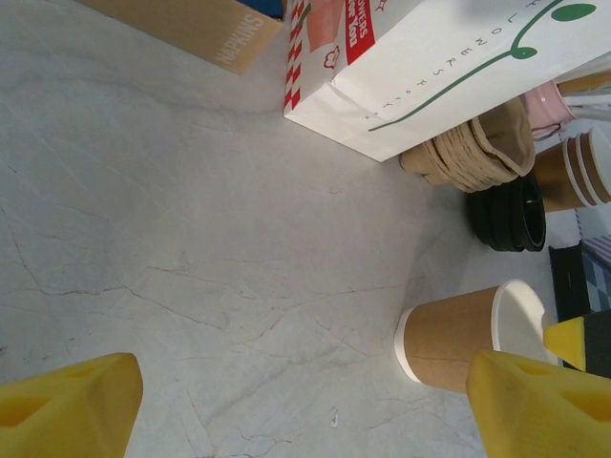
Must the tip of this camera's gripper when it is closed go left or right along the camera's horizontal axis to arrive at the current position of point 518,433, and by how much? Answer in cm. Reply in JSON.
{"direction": "right", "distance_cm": 4.2}

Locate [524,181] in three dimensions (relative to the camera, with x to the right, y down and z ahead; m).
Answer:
(0.251, -0.054, 0.416)

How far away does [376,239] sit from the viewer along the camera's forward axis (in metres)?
0.326

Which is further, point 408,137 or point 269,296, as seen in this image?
point 408,137

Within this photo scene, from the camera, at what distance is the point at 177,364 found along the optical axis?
7.92 inches

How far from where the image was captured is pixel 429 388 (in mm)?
321

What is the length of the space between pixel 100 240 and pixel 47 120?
68 millimetres

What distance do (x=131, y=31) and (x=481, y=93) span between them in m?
0.232

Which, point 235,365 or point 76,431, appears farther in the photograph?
point 235,365

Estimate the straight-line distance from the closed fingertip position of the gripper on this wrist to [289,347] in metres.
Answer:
0.160

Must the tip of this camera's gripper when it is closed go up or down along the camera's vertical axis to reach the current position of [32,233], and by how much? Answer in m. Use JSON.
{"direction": "up", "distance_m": 0.034}

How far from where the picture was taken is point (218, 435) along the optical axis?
20.5cm

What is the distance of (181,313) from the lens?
0.687 feet

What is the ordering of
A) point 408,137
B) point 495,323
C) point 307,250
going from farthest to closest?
point 408,137, point 307,250, point 495,323

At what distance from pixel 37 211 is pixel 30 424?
0.150m

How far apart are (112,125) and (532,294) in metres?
0.303

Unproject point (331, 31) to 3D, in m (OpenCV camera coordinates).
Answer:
(0.022, -0.140, 0.264)

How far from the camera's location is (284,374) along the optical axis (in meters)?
0.239

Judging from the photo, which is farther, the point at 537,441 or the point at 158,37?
the point at 158,37

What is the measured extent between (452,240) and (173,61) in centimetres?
31.7

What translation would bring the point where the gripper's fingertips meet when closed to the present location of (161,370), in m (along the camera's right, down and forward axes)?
(-0.073, 0.039, 0.103)

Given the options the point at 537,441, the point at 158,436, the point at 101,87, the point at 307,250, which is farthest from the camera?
the point at 307,250

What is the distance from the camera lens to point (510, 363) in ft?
0.264

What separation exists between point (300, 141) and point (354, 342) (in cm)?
16.1

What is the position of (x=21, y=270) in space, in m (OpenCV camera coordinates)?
(-0.127, 0.018, 0.170)

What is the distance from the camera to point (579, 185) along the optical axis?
1.338 feet

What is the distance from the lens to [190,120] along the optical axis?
241 millimetres
